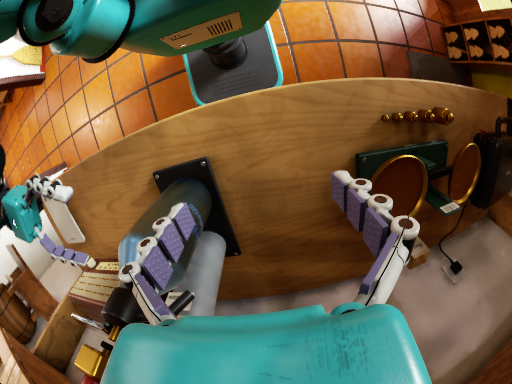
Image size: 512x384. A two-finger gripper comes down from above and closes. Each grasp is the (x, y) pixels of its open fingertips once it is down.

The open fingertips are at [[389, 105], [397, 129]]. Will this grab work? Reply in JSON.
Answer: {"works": true}

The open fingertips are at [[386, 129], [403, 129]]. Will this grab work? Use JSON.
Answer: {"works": false, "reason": "misses"}

